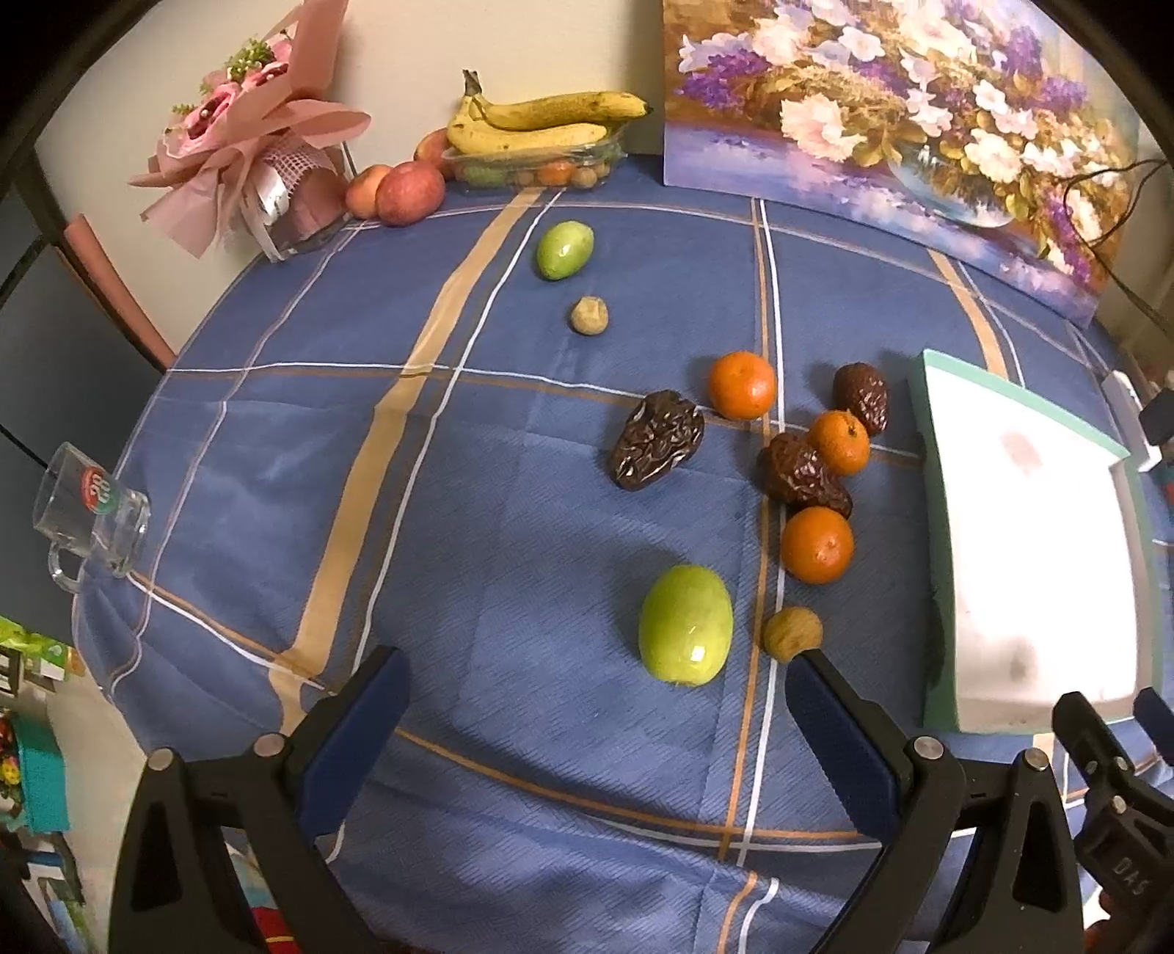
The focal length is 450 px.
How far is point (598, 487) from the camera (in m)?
0.225
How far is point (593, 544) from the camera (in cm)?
21.3
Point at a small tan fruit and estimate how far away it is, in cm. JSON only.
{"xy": [792, 630], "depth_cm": 17.1}
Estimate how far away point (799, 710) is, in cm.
9.5
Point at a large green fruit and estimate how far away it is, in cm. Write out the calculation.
Pixel: (687, 617)
Edge pixels: (686, 565), (686, 684)
Span in the image = 684 − 565 = 119 px
True span ≈ 4.7 cm
Distance from the camera = focal length × true span / span in the image = 450 × 4.7 / 119 = 17.8 cm
